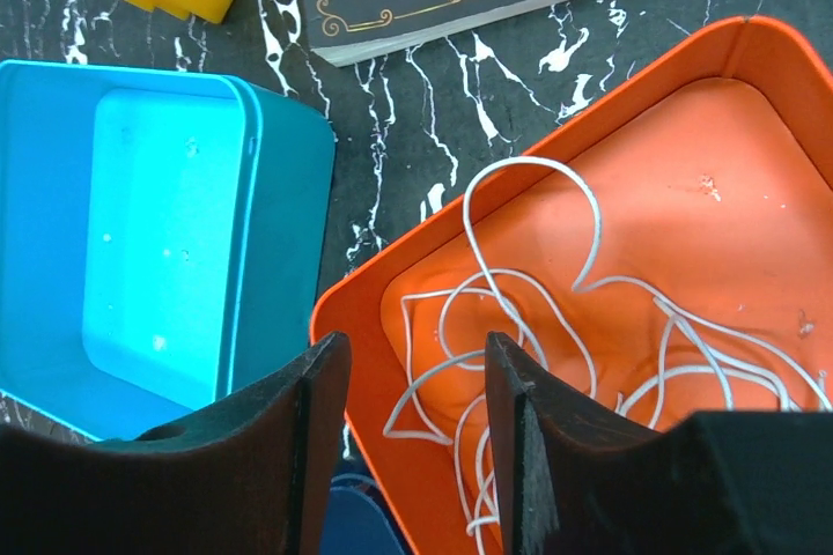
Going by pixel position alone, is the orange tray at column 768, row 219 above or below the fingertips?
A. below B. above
B
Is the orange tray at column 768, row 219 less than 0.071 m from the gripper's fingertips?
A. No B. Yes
A
